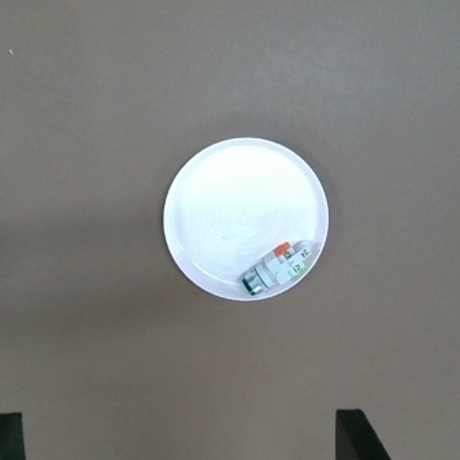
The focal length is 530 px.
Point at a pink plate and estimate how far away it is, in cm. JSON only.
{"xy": [232, 207], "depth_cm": 60.6}
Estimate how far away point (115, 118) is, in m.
0.595
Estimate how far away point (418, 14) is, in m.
0.570
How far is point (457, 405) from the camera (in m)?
0.643
